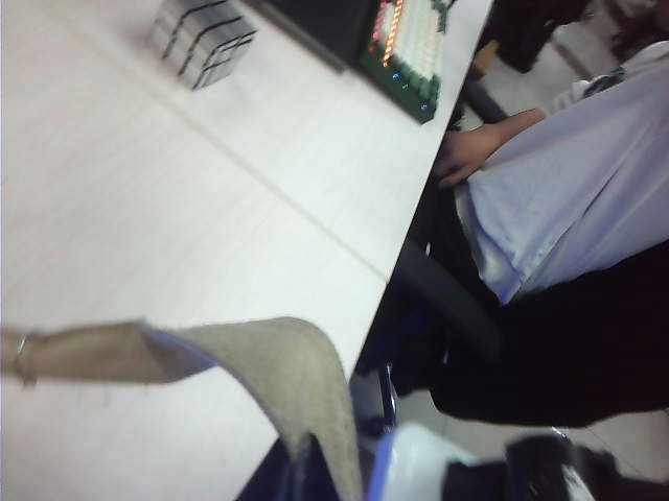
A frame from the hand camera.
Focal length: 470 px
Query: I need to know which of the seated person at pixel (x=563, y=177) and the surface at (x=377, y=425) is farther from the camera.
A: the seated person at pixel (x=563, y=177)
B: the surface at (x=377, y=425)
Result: B
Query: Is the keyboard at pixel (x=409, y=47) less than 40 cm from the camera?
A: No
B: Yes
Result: A
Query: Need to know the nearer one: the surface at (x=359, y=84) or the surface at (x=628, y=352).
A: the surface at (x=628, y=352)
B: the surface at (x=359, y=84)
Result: B
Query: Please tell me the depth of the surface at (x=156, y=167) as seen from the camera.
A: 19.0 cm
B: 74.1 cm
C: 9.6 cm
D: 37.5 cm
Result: D
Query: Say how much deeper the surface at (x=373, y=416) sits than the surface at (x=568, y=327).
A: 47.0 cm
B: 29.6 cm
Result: A
